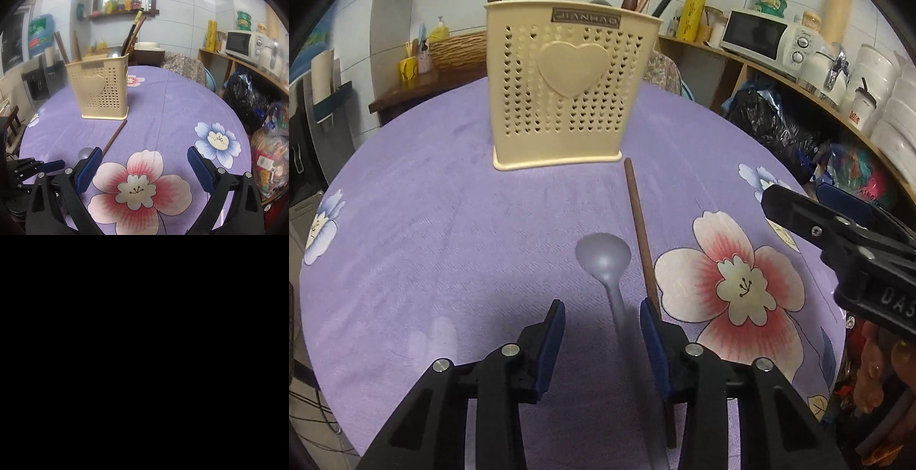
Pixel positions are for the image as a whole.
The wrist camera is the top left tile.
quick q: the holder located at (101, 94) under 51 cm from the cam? Yes.
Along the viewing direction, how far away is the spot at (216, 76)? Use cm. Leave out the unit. 99.2
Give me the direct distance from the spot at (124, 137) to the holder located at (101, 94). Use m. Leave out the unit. 0.109
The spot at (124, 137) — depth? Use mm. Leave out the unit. 232
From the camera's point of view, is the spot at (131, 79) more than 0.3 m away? Yes.
